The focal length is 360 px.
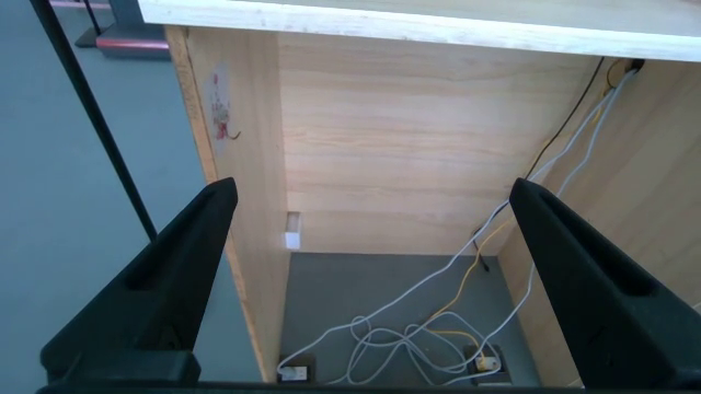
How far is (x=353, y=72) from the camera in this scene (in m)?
0.772

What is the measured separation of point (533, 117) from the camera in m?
0.878

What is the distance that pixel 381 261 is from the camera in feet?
3.978

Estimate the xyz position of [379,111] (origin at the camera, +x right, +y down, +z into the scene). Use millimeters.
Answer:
(63, -233, 843)

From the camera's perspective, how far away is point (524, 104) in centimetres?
85.2

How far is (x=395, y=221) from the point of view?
1.119 metres

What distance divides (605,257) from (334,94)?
0.768m

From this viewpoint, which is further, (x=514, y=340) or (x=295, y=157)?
(x=514, y=340)

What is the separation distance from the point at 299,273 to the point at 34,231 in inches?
34.40

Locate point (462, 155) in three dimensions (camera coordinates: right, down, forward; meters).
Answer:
(0.286, -0.148, 0.953)

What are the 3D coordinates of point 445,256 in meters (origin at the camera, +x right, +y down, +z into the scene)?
(0.313, 0.147, 1.245)

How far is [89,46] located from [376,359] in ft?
6.326

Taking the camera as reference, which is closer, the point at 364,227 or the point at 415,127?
the point at 415,127

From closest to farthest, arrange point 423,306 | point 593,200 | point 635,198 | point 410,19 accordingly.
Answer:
1. point 410,19
2. point 635,198
3. point 593,200
4. point 423,306

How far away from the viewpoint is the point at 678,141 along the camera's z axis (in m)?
0.666

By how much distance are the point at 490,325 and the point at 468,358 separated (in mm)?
132

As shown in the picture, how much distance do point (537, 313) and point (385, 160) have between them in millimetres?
619

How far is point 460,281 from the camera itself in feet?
3.916

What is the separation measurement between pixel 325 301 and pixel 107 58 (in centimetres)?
169.6

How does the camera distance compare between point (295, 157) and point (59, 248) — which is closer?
point (295, 157)

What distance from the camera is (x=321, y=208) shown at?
1.056 meters

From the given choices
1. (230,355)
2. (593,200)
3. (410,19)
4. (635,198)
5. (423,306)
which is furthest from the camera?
(423,306)

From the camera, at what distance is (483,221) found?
45.07 inches
